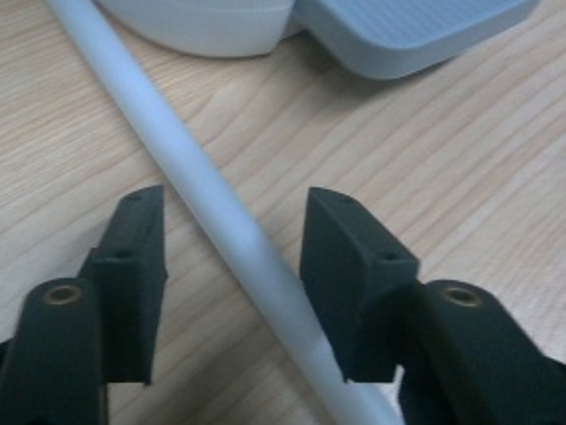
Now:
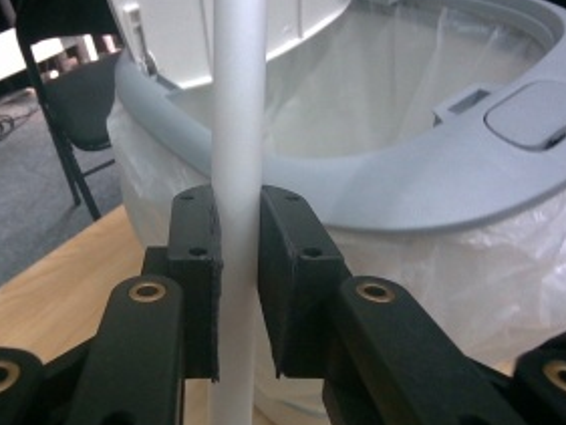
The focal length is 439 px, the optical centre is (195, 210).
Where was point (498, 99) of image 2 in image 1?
out of view
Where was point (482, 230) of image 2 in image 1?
moved
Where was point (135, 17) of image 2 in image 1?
out of view
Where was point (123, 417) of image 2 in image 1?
on the gripper
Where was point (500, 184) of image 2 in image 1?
out of view
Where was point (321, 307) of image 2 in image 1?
on the gripper
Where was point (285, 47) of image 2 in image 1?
out of view
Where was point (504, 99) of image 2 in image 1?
out of view
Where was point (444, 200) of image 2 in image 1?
out of view
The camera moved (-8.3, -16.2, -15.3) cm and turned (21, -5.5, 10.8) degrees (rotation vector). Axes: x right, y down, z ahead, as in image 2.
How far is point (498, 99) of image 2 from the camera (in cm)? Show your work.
In image 1: out of view, so can't triangulate
Depth ≈ 14.8 cm
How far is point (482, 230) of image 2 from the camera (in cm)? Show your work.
In image 1: it moved, so can't triangulate
Depth ≈ 12.8 cm
